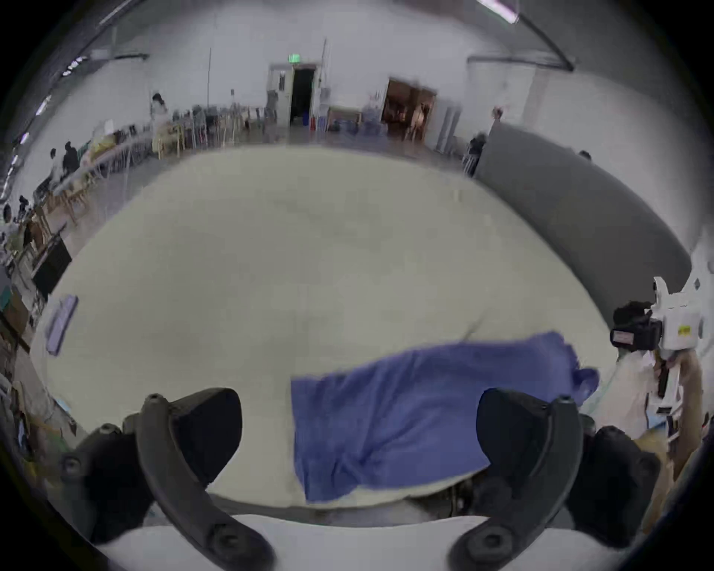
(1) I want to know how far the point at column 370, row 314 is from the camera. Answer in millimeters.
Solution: about 362 millimeters
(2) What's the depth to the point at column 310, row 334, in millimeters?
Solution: about 317 millimeters
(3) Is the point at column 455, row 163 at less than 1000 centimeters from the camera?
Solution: yes
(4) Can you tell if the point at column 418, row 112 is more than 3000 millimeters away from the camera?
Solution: yes
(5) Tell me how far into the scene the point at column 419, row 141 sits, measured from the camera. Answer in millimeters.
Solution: about 6102 millimeters
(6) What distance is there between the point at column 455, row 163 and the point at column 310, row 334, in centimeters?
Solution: about 653.3 centimeters
